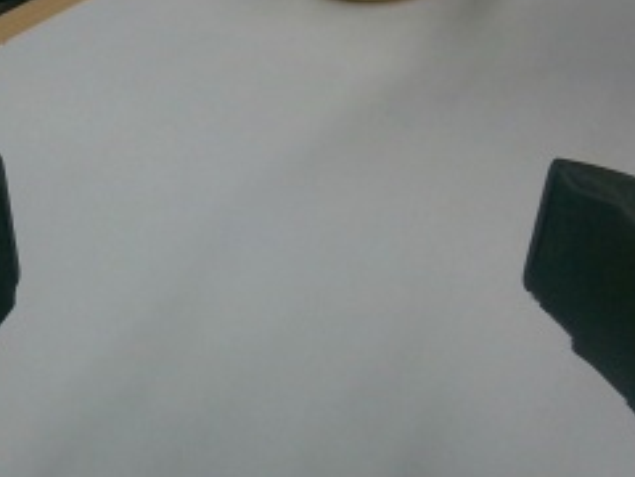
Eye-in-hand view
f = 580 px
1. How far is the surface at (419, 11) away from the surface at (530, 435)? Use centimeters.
28.0
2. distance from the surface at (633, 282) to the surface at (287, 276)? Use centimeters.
15.0
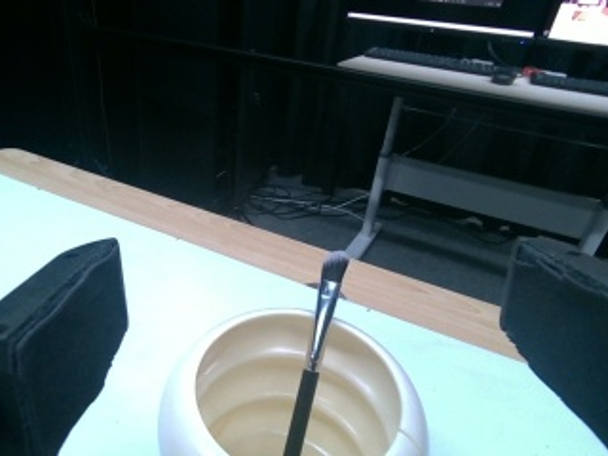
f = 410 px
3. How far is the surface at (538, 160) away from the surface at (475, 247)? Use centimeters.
44.8
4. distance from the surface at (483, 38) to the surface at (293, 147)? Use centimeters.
102.5
